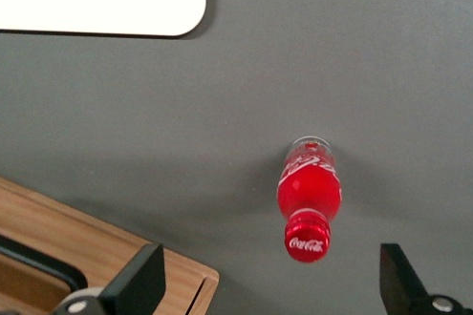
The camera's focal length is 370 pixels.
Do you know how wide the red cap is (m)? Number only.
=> 0.026
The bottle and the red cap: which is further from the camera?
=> bottle
